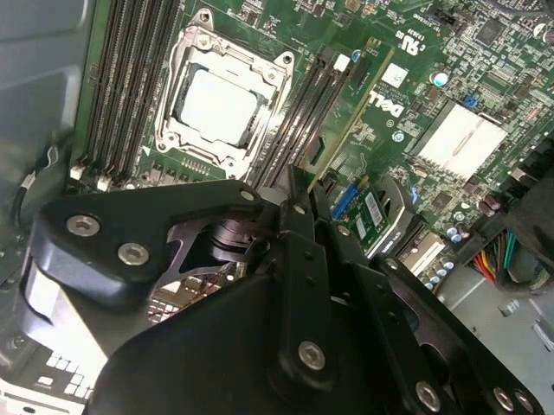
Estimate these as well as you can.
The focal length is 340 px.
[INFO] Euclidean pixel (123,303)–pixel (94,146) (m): 0.22
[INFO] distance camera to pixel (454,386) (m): 0.09
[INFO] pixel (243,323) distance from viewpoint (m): 0.07
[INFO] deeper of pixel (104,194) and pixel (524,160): pixel (524,160)
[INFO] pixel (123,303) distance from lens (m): 0.07
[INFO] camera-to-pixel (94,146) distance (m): 0.25
